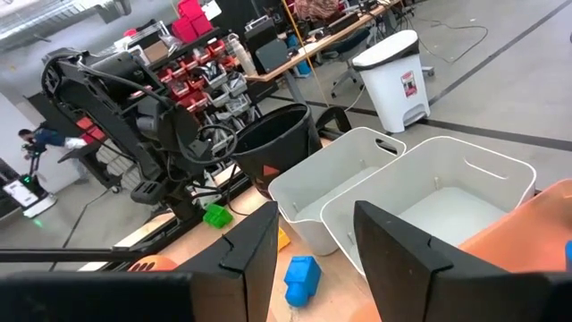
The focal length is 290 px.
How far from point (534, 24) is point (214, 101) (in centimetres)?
293.1

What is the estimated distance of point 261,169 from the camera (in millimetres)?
507

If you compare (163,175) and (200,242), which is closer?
(163,175)

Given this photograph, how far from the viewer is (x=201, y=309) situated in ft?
0.12

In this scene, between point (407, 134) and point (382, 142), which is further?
point (407, 134)

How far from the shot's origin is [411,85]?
203.6 cm

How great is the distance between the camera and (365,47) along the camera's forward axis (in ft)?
10.65

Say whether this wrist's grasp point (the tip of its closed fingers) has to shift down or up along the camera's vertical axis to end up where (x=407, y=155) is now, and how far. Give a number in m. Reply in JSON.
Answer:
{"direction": "up", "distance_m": 0.029}

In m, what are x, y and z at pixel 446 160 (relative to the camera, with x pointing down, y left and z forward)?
(-0.003, -0.213, 0.384)

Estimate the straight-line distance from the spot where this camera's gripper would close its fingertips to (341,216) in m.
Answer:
0.28

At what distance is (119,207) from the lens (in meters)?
3.51

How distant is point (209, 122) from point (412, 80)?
1519 mm

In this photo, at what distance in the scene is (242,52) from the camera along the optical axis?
2.33 meters

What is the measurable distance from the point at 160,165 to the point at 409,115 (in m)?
2.03

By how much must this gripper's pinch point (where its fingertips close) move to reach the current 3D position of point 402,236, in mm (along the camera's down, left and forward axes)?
(0, -19, -36)

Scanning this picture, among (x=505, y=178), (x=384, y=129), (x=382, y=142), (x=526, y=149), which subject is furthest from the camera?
(x=384, y=129)

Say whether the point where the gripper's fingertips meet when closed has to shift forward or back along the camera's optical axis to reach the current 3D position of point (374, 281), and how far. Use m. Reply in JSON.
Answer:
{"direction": "back", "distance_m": 0.023}

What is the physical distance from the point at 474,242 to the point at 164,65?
7.091 ft

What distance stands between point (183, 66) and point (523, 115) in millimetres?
2218

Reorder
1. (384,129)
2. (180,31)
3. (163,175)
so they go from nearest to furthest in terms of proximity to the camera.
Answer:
1. (163,175)
2. (180,31)
3. (384,129)

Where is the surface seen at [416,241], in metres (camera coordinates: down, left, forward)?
(0.019, -0.032, 0.070)

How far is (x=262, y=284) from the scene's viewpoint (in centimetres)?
7.5

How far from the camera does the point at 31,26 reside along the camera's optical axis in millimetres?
3748

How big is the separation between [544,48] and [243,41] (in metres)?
2.31

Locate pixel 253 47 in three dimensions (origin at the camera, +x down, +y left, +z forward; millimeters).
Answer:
(-867, 255, 2168)

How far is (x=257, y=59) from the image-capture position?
222.0 cm

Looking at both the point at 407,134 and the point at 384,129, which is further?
the point at 384,129
